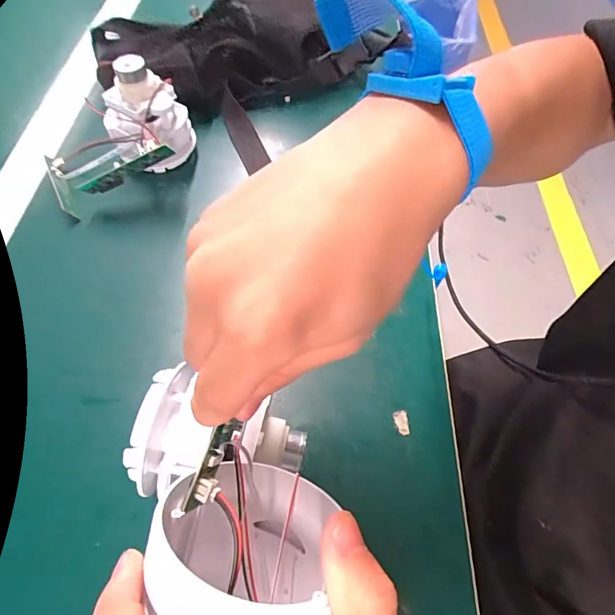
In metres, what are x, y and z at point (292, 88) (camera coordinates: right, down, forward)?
(-0.015, -0.229, 0.436)

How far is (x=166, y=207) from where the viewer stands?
357 mm

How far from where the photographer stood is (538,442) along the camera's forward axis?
28.8 centimetres

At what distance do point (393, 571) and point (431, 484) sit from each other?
0.174 feet

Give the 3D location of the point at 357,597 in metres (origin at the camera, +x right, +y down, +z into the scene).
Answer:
(0.015, 0.087, 0.125)

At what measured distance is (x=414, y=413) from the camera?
10.62 inches

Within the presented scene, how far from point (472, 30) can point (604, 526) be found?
1752 millimetres

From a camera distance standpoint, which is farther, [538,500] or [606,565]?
[538,500]

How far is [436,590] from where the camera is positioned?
225 millimetres

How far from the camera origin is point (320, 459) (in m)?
0.251

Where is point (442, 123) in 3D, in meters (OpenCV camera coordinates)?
(0.044, -0.060, 0.135)

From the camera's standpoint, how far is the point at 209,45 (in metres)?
0.397

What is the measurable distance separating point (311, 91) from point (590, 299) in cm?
33.2

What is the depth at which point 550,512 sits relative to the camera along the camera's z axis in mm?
267

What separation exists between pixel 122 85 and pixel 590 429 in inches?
16.33

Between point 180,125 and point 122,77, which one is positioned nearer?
point 122,77

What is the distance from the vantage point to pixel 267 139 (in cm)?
41.0

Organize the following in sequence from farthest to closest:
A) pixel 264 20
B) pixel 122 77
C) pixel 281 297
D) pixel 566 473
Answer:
1. pixel 264 20
2. pixel 122 77
3. pixel 566 473
4. pixel 281 297

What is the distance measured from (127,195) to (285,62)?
0.213m

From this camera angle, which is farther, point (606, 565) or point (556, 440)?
point (556, 440)

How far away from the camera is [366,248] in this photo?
4.94 inches

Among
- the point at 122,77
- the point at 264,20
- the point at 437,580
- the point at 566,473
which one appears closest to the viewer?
the point at 437,580

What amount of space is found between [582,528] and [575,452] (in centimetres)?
4.4
